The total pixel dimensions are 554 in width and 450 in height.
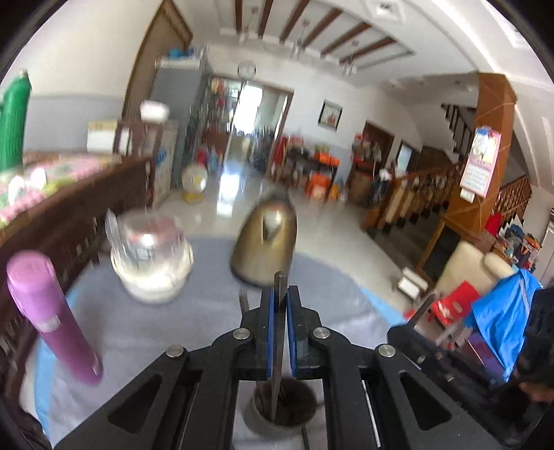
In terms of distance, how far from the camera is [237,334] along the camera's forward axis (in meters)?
0.074

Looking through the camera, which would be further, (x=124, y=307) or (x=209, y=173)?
(x=209, y=173)

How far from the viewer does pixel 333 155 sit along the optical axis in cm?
441.6

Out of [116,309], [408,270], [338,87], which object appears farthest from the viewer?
[338,87]

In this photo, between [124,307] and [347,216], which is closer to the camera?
[124,307]

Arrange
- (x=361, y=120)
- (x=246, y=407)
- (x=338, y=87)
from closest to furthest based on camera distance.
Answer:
(x=246, y=407) < (x=338, y=87) < (x=361, y=120)

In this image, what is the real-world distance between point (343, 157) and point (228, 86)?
2968 millimetres

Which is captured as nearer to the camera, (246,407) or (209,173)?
(246,407)

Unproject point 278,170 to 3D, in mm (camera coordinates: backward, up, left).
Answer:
(-4243, 1374, -49)

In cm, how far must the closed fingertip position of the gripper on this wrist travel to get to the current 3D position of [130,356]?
32.2

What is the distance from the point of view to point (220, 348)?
66 mm

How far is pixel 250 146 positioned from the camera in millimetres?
4285

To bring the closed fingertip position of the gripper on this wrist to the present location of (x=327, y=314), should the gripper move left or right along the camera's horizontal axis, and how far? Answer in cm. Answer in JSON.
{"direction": "right", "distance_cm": 12.7}

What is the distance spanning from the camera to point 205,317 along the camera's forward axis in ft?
1.290

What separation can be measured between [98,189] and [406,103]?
570.4 centimetres

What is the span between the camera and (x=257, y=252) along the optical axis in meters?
0.485

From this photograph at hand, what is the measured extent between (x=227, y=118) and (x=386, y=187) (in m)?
3.258

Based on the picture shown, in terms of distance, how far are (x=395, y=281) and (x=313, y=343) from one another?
2304 mm

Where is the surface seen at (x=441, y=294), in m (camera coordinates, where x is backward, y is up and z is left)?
(-1.329, -0.474, -1.378)

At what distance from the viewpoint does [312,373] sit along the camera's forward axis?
0.204 ft

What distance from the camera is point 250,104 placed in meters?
3.787

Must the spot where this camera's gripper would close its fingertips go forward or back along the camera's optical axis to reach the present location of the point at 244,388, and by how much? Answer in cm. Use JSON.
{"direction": "forward", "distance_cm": 15.0}

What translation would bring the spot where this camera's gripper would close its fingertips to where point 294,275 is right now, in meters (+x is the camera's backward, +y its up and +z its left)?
(-0.477, -0.075, -0.053)

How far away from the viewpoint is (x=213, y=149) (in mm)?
3840

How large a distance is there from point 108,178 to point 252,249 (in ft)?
1.433

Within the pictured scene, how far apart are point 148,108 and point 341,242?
2618mm

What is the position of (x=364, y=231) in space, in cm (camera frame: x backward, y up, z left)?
(-314.0, 10.1, -137.7)
